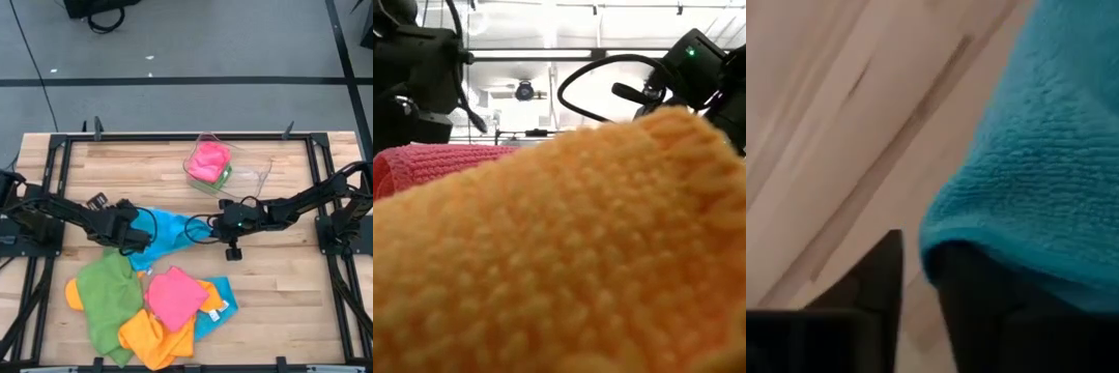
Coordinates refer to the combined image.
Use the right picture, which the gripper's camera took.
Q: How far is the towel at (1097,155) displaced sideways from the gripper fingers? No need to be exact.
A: right by 5 cm
